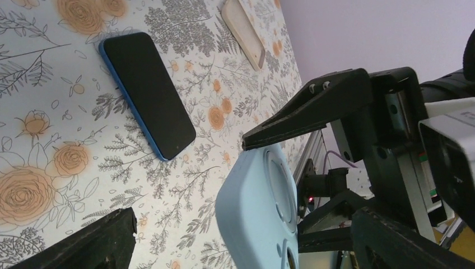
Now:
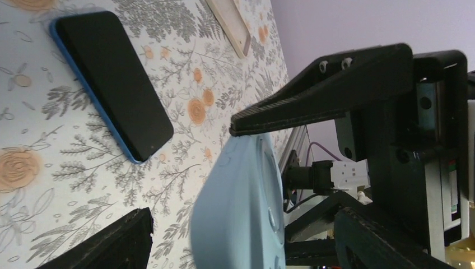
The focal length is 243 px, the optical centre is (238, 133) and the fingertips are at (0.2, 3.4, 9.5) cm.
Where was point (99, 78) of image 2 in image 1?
[135, 87]
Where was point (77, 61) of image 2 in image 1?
[118, 73]
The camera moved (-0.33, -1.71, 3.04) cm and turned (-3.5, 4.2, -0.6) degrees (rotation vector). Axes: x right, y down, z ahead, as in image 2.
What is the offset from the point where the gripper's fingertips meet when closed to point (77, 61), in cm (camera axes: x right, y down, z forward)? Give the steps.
Same point in image 1: (118, 73)
Lens distortion: small, but there's too little parallax to triangulate reliably
Estimated depth ≈ 20.7 cm
Right of the camera ≈ -13.9 cm
Down from the camera ≈ -6.2 cm
Offset = (right, down, depth) − fingertips = (-13.9, -6.2, 20.7) − (0.2, 3.4, 9.5) = (-14.1, -9.6, 11.2) cm
Would the fingertips close on that exact spot? no
